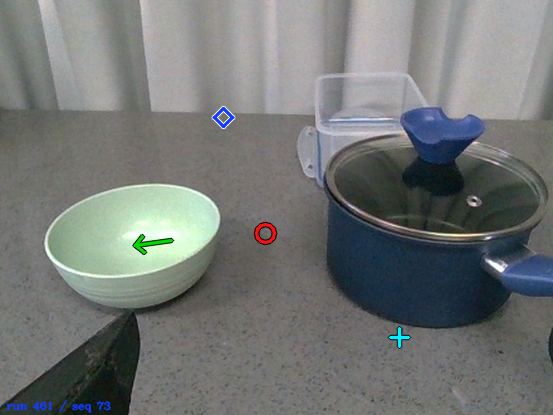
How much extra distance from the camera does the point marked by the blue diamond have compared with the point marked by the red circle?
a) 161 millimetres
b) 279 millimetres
b)
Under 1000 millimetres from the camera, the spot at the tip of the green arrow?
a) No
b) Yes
b)
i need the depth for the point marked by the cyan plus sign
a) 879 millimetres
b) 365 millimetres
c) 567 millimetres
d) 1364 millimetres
b)
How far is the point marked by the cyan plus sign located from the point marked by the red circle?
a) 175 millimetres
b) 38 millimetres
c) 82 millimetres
a)
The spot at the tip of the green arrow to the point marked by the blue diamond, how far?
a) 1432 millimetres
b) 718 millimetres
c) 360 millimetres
c)
